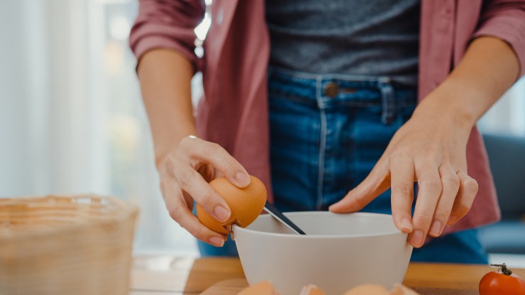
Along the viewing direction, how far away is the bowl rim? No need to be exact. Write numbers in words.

Twenty-four inches.

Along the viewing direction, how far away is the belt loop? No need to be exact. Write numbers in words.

Thirty-four inches.

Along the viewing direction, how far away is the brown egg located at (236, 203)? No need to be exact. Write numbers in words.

Twenty-seven inches.

